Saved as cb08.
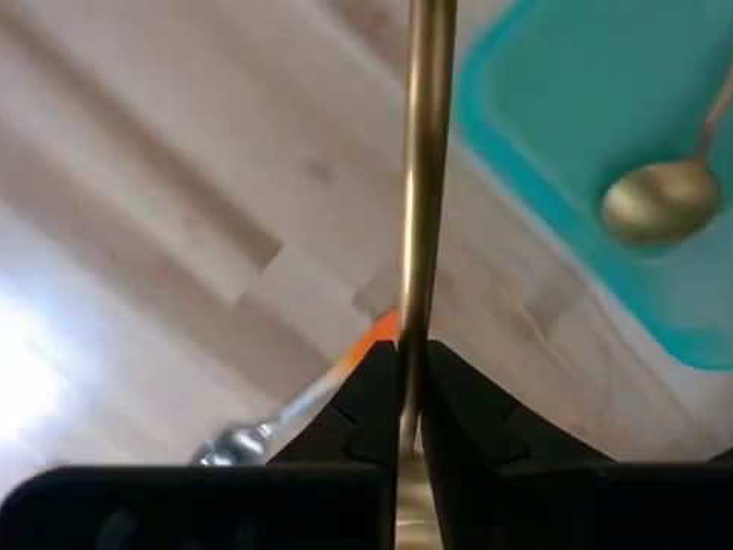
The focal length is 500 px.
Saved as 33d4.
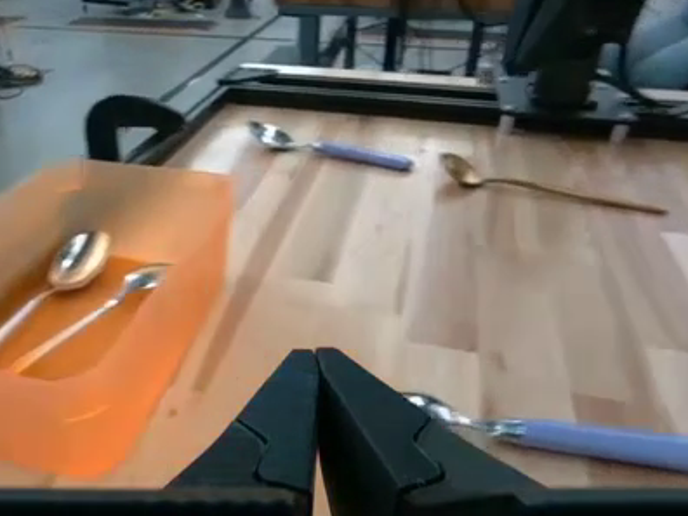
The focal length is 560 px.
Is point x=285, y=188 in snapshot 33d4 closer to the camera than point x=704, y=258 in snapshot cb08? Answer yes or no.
no
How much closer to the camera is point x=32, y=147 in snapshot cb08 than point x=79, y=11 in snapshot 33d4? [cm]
482.4 cm
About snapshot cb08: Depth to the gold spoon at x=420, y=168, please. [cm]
8.8 cm
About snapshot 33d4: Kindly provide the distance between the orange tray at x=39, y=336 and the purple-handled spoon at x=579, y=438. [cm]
28.1 cm
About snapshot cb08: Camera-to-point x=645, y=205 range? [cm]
19.5 cm
